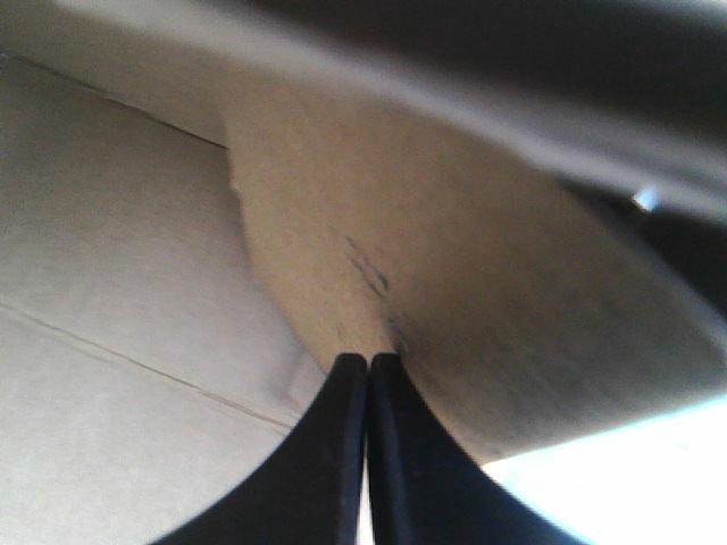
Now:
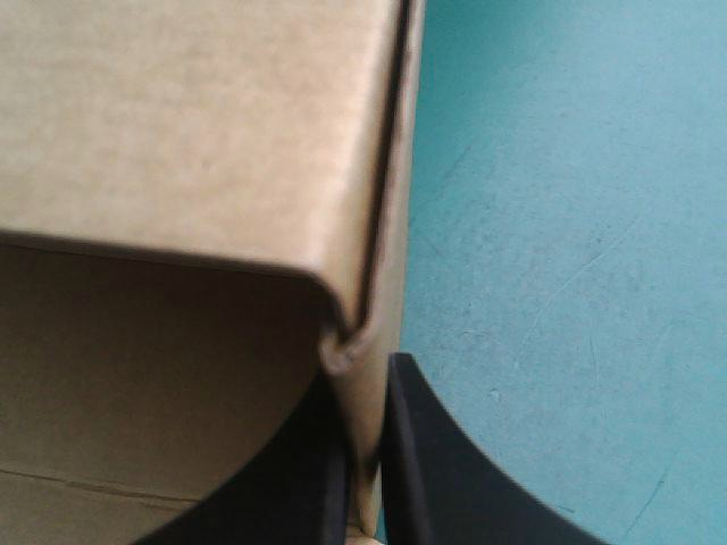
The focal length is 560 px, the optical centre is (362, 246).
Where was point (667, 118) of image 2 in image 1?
out of view
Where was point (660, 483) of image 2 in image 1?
out of view
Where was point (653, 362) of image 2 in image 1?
out of view
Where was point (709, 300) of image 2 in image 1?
out of view
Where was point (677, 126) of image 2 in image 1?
out of view
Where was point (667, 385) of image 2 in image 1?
out of view
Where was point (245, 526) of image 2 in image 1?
on the gripper
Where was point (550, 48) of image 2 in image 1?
out of view
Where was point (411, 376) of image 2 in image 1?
on the gripper
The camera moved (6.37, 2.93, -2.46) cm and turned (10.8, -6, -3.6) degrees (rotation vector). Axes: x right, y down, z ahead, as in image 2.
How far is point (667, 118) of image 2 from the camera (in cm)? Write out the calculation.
In image 1: out of view, so can't triangulate
Depth ≈ 30.4 cm
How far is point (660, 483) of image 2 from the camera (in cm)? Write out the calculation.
In image 1: out of view, so can't triangulate
Depth ≈ 21.8 cm
